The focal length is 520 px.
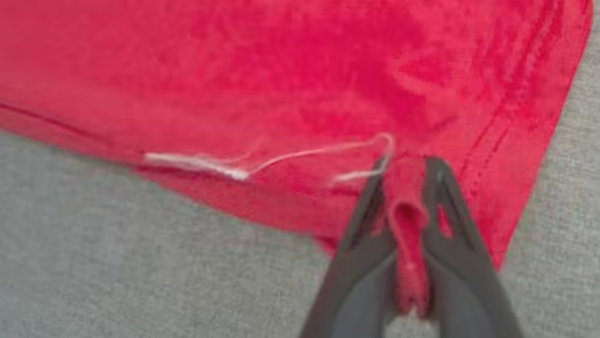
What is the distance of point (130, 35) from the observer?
19.8 centimetres

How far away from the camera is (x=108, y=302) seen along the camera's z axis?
194 millimetres

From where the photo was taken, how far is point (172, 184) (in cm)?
18.2

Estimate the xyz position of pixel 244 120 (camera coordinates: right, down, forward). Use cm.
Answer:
(-1.7, -1.6, 17.2)

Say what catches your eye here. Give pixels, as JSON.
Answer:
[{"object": "white thread", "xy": [199, 164]}]

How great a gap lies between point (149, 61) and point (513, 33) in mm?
126

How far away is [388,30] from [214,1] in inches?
2.60

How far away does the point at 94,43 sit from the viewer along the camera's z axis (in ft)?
0.67

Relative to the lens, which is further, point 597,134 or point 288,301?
point 288,301

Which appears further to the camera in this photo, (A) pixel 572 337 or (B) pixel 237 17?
(B) pixel 237 17

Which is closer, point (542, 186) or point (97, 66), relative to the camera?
point (542, 186)

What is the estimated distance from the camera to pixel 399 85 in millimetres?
154

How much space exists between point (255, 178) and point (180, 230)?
0.123 ft

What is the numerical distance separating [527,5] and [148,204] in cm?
14.2

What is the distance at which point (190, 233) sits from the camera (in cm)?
18.2

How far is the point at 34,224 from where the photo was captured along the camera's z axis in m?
0.21

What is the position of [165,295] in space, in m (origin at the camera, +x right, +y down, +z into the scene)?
(-0.044, 0.041, 0.185)

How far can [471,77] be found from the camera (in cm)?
14.8
